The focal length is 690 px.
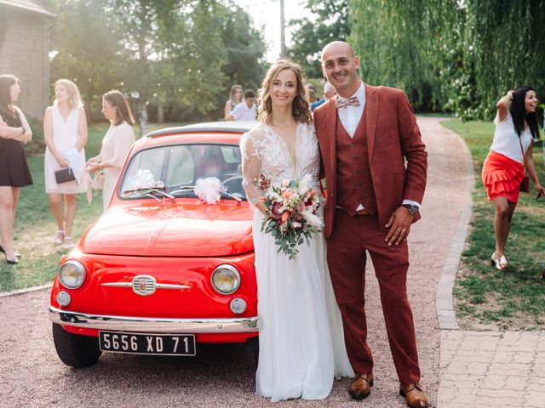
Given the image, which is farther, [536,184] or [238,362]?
[536,184]

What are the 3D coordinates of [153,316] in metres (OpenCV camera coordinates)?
(-0.77, 0.73, 4.45)

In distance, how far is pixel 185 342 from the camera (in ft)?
14.6

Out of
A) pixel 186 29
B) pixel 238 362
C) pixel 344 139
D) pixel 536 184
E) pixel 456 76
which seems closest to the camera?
pixel 344 139

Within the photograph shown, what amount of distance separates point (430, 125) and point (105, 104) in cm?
3054

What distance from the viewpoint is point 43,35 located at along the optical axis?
29.1 meters

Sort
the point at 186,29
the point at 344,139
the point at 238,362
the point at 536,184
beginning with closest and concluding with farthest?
the point at 344,139 < the point at 238,362 < the point at 536,184 < the point at 186,29

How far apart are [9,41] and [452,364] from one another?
26.7 m

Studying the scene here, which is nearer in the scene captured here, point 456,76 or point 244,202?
point 244,202

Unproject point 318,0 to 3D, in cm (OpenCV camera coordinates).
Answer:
(305, -1365, 4594)

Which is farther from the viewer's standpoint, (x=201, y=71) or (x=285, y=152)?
(x=201, y=71)

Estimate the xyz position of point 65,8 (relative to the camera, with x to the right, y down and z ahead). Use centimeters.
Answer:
(-947, -900, 3147)

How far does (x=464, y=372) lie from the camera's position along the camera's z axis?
4.83 meters

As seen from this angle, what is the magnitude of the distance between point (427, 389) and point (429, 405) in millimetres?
247

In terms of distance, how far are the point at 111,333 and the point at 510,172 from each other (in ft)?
16.1

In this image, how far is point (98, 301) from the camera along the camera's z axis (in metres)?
4.56

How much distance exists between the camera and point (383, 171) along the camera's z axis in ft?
13.8

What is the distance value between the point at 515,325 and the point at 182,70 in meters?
28.0

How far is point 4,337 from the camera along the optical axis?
5906mm

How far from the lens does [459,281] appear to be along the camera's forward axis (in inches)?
289

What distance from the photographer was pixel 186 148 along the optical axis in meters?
5.83

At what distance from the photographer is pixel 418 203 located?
13.8ft

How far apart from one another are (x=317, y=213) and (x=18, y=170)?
5351 mm
